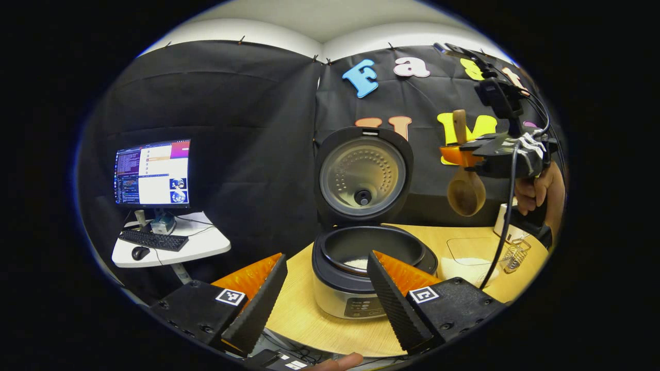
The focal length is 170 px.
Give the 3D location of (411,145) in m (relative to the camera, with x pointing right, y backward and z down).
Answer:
(0.394, -0.686, -0.224)

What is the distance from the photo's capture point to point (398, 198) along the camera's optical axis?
34.6 cm

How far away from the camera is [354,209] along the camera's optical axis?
0.355 m

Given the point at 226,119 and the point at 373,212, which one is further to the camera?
the point at 226,119

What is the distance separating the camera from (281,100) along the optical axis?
817mm

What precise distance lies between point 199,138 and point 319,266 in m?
0.809

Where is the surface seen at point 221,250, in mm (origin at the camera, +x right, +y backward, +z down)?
(-321, -377, 217)

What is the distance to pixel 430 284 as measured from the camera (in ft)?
0.232

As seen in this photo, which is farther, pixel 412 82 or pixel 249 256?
pixel 249 256

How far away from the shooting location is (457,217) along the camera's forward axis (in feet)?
1.955

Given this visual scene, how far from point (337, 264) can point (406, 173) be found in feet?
0.822

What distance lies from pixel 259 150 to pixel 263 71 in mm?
558

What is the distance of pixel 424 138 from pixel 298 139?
0.686 meters

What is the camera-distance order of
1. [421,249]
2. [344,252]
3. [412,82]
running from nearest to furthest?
1. [421,249]
2. [344,252]
3. [412,82]

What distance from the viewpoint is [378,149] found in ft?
1.002

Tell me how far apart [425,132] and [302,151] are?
68.2 cm

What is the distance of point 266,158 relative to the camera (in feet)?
2.718

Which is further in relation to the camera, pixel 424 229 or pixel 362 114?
pixel 362 114

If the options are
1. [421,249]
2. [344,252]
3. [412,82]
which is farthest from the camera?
[412,82]

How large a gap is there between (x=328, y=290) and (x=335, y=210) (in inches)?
7.66

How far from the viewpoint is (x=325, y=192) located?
13.18 inches

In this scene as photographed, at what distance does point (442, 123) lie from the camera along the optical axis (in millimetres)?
571

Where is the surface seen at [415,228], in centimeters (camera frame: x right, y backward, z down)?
(40.3, -66.1, 21.8)
